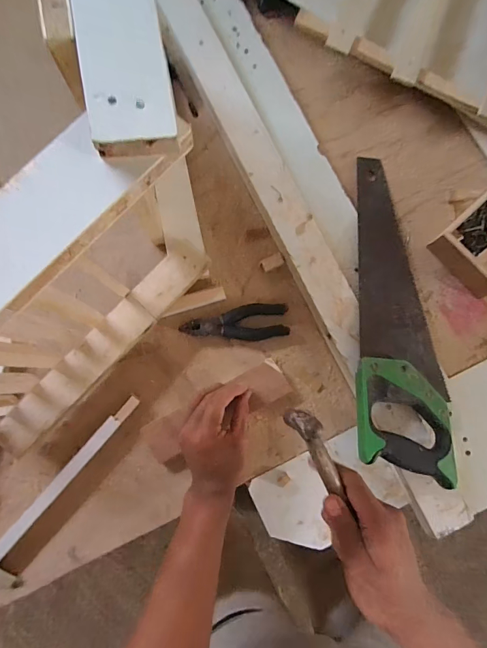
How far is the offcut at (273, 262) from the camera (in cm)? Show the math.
Opposite edges: (261, 267), (283, 257)
Actual span across the view ≈ 3.5 cm
Apparent span = sqrt((283 - 261)^2 + (267 - 257)^2) = 24 px
Focal length ≈ 370 px
Depth = focal length * actual span / apparent span = 370 * 3.5 / 24 = 54.0 cm
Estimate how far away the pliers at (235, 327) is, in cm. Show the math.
Opposite edges: (178, 327), (289, 327)
Actual span across the view ≈ 15.3 cm
Apparent span = 289 - 178 = 111 px
Depth = focal length * actual span / apparent span = 370 * 15.3 / 111 = 51.0 cm
